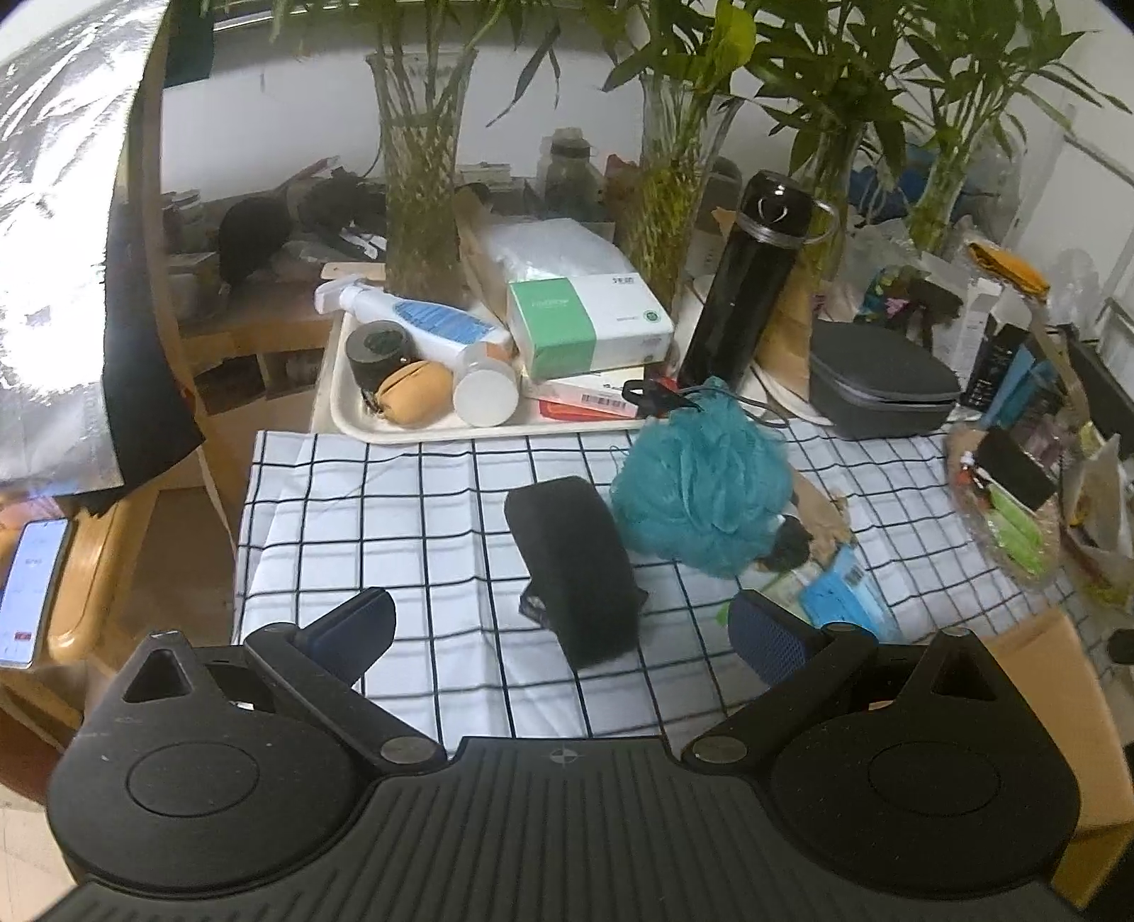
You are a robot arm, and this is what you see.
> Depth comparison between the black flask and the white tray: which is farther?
the white tray
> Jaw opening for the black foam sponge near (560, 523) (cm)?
5.7 cm
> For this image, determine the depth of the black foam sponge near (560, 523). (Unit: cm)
29.8 cm
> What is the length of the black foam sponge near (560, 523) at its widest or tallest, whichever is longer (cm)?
11.3 cm
